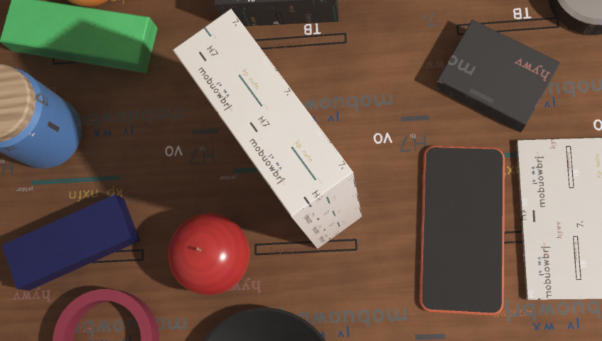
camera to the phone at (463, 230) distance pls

73.3 centimetres

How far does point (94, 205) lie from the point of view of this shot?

75.7 centimetres

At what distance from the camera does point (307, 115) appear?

55.2 centimetres

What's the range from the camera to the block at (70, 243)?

75.2 centimetres

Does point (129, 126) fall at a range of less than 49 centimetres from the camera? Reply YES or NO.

NO

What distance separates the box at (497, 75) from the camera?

73.9 centimetres

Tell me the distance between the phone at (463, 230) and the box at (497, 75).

15.2 centimetres

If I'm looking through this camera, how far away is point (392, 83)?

77.8 centimetres

